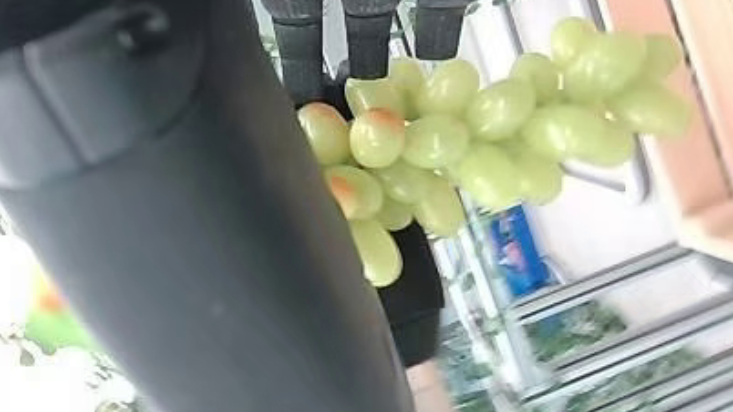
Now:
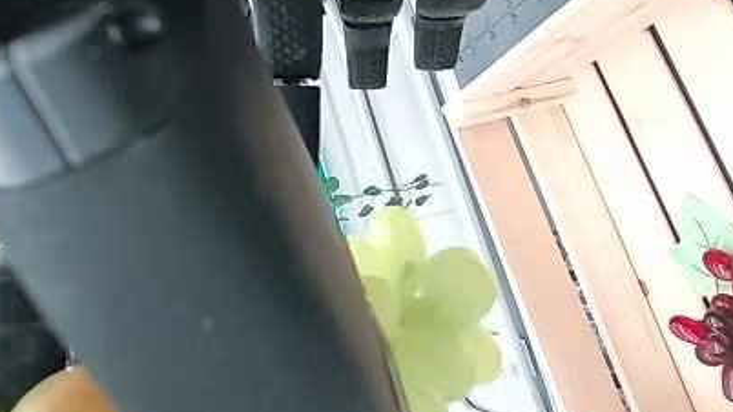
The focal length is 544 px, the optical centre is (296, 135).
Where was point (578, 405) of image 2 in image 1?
[678, 173]
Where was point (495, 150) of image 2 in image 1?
out of view
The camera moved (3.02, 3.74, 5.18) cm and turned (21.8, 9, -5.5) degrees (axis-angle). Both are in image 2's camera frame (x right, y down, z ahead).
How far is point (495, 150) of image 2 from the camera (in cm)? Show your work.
In image 1: out of view, so can't triangulate
Estimated depth ≈ 48.9 cm
